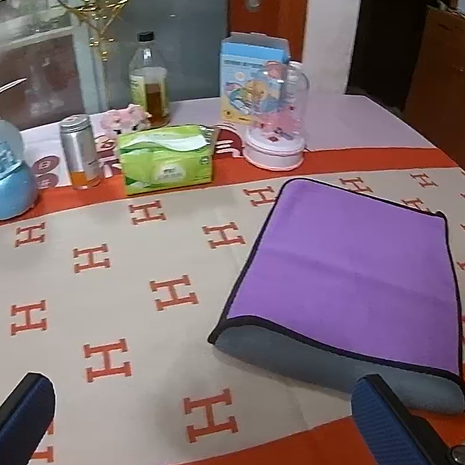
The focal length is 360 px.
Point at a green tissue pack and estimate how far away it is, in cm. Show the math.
Location: (167, 160)
Edges: (120, 165), (214, 150)
Apparent size = √((214 - 120)² + (165 - 150)²) = 95 px
Actual size ≈ 13.8 cm
Depth = focal length · actual size / apparent size = 360 · 13.8 / 95 = 52.3 cm
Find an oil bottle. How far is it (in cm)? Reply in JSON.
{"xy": [151, 80], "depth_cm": 60.1}
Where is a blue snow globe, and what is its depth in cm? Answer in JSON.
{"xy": [6, 185], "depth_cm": 46.0}
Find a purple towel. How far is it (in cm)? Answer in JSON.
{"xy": [353, 278], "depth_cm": 41.3}
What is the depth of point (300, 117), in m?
0.52
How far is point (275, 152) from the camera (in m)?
0.55
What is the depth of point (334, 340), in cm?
35.8
